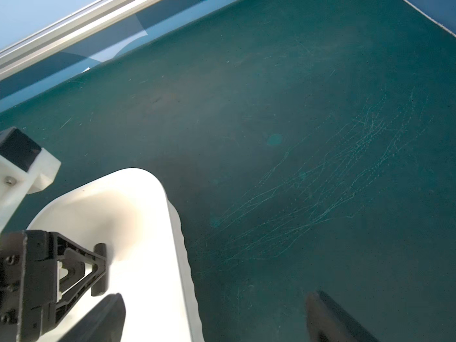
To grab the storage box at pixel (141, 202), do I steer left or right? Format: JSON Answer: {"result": "left"}
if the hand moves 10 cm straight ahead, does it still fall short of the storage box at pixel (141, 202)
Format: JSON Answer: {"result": true}
